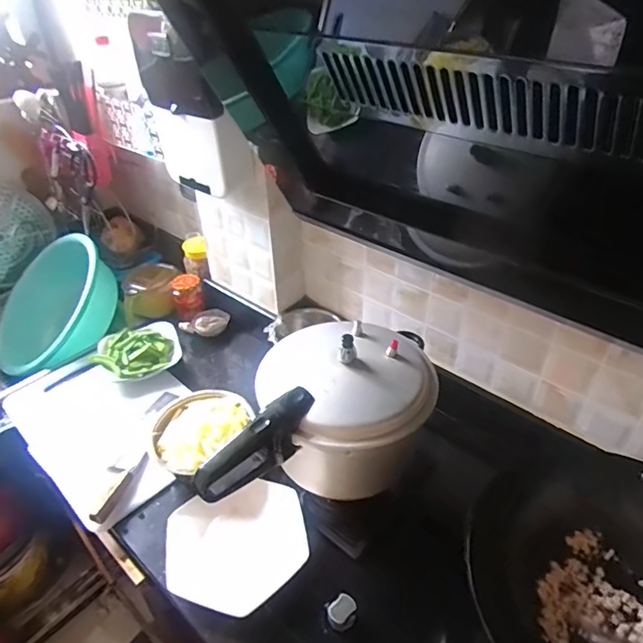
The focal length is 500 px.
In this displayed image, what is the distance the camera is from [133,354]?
1.088 m

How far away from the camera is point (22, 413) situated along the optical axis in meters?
1.043

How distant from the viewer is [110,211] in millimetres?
1403

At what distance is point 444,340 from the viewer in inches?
36.67

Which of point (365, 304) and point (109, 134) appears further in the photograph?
point (109, 134)

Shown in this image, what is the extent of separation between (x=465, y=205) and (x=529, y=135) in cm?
13.9

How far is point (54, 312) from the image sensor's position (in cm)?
135.4

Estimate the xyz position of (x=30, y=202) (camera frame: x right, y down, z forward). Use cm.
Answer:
(-76.8, -31.4, 131.1)

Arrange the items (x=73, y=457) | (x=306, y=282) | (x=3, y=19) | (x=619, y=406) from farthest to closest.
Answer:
(x=3, y=19) → (x=306, y=282) → (x=73, y=457) → (x=619, y=406)

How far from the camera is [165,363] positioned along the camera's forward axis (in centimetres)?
110.0

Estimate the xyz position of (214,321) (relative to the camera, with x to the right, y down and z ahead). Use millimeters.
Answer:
(-266, 1, 1235)

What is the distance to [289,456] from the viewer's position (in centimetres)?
69.7

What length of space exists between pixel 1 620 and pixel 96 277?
0.929 metres

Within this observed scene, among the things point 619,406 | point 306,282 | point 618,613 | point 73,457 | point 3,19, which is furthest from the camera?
point 3,19

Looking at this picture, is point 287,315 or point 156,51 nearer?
point 156,51

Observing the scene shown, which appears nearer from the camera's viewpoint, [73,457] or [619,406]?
[619,406]

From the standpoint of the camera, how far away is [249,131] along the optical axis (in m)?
1.196

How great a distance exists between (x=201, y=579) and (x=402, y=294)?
1.937ft

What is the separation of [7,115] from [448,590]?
144.3 centimetres

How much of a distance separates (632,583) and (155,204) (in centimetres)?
129.9

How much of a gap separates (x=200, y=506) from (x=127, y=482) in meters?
0.157

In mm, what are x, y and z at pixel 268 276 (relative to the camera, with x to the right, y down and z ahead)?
(-114, -98, 1071)

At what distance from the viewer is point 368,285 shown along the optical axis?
1.030 meters
